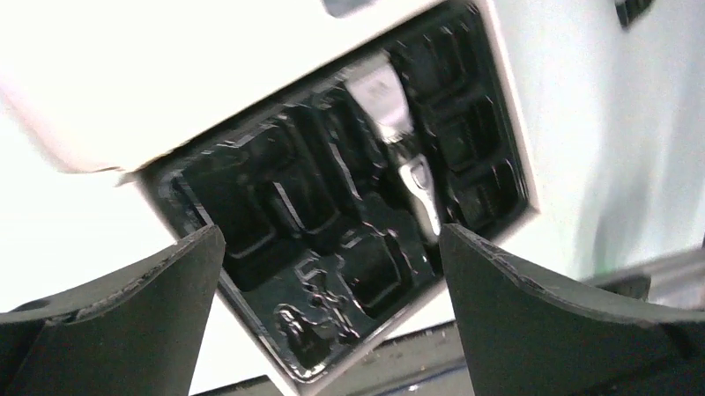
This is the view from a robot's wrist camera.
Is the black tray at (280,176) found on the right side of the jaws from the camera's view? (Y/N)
N

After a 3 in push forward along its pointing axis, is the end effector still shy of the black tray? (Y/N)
Y

